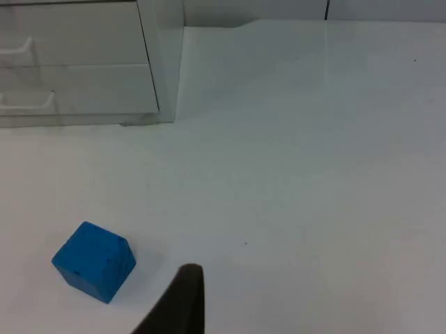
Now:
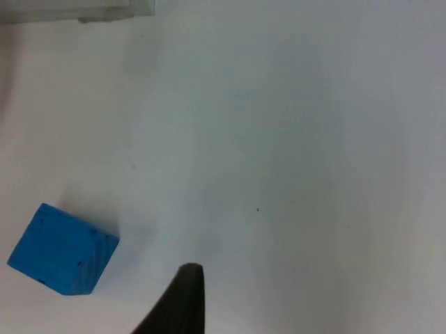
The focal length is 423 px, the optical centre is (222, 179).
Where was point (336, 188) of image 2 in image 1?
[307, 229]
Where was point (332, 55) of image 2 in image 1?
[300, 145]
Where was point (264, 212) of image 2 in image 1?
[252, 245]
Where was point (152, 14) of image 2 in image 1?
[173, 121]
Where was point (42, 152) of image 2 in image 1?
[82, 204]
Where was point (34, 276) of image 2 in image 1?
[71, 269]
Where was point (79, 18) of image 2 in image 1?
[121, 123]
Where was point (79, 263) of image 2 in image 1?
[108, 260]
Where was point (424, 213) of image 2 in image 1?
[376, 246]
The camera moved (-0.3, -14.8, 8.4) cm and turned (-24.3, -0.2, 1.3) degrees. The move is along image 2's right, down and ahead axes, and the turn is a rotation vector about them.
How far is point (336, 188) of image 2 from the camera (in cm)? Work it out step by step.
Match in image 1: (307, 229)
Lens distortion: small
With the camera's turn undone = (307, 229) rotated by (24.3, 0.2, -1.3) degrees = (311, 43)
Parallax in y = 43 - 188 = -145 px
Pixels from centre = 43 - 179 = -136 px
Depth = (focal length * move down - pixels from centre * move ahead) / parallax = (423 * (-14.8) - (-136) * 8.4) / (-145) = (-6260.4 - (-1142.4)) / (-145) = -5118 / (-145) = 35.3 cm
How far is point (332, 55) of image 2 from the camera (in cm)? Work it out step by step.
Match in image 1: (300, 145)
Lens distortion: small
With the camera's turn undone = (300, 145) rotated by (24.3, 0.2, -1.3) degrees = (309, -57)
Parallax in y = -57 - 55 = -112 px
Pixels from centre = -57 - 179 = -236 px
Depth = (focal length * move down - pixels from centre * move ahead) / parallax = (423 * (-14.8) - (-236) * 8.4) / (-112) = (-6260.4 - (-1982.4)) / (-112) = -4278 / (-112) = 38.2 cm
